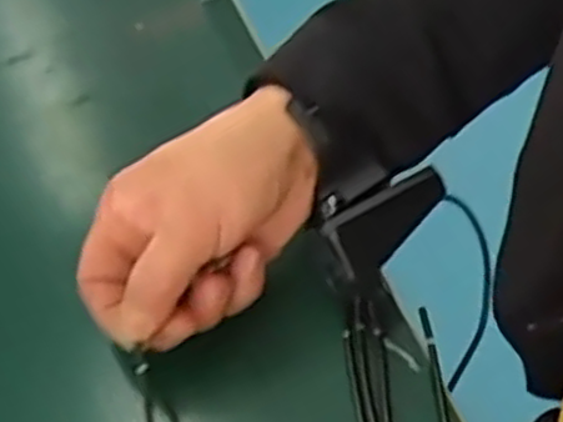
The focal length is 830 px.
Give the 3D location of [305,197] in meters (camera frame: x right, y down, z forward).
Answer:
(0.010, -0.005, 0.350)

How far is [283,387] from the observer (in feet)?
1.196

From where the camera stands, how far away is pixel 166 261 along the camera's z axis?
32.3 cm

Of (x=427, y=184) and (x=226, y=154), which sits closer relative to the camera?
(x=226, y=154)

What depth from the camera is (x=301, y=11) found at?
8.740 feet

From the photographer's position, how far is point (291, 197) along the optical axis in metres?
0.345

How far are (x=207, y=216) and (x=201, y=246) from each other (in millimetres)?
12

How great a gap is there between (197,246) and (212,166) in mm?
32

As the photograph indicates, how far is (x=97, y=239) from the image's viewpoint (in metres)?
0.346

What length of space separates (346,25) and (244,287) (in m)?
0.117

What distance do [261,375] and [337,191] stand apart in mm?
88

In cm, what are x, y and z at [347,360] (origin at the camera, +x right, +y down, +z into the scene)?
(2.9, 6.6, 36.4)

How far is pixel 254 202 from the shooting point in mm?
331

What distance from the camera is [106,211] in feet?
1.128

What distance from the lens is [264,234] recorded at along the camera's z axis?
13.72 inches

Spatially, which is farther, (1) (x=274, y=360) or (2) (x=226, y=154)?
(1) (x=274, y=360)

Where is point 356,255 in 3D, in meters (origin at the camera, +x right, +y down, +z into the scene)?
(0.031, 0.018, 0.346)

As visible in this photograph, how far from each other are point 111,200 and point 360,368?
12.7cm

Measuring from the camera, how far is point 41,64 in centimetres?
50.8

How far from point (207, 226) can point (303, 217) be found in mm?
50
